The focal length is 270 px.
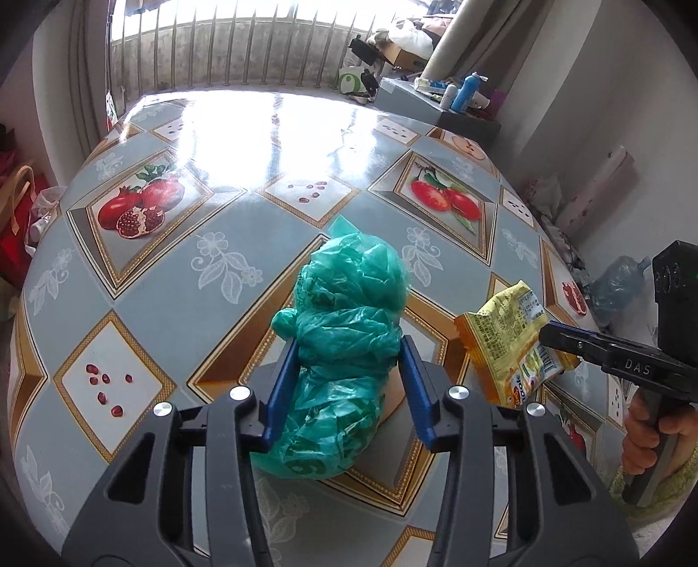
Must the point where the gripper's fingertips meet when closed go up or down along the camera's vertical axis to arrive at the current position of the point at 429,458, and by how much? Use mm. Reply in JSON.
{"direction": "down", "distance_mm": 66}

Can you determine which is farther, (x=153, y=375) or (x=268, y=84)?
(x=268, y=84)

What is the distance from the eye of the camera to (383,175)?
0.259m

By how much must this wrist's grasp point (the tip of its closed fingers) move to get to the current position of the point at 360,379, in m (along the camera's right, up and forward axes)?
(0.004, -0.004, -0.035)

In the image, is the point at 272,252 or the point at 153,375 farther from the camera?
the point at 272,252

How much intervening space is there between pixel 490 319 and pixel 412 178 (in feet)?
0.577

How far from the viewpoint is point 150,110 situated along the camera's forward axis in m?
0.262

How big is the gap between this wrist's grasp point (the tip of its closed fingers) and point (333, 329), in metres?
0.036

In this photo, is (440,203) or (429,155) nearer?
(440,203)

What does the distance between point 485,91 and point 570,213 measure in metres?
0.846

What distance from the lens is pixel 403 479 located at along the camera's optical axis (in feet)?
0.362

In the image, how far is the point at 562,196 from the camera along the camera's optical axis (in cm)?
120.3

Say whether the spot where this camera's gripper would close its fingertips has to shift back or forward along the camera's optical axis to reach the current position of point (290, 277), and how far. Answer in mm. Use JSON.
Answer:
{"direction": "forward", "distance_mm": 34}

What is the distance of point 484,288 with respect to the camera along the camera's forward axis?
0.669 ft

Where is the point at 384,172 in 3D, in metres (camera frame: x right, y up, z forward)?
(0.036, 0.109, 0.262)

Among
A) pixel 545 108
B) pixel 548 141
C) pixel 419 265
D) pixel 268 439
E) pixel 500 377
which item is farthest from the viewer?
pixel 548 141

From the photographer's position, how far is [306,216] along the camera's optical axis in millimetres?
198

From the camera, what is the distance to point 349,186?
23.3 cm

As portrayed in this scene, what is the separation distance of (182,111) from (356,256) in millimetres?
362

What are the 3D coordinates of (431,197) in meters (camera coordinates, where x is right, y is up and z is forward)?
(0.084, 0.082, 0.259)

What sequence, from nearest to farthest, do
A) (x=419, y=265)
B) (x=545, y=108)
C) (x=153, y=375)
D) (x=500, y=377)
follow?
1. (x=153, y=375)
2. (x=500, y=377)
3. (x=419, y=265)
4. (x=545, y=108)

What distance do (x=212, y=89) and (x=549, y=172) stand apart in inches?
91.33

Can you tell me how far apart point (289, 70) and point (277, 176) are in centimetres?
208.5

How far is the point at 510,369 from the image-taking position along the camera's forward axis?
148 millimetres

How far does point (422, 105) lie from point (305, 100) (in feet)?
2.282

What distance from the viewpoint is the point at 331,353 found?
9.6 cm

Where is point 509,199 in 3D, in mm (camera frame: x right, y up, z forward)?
(229, 112, 324)
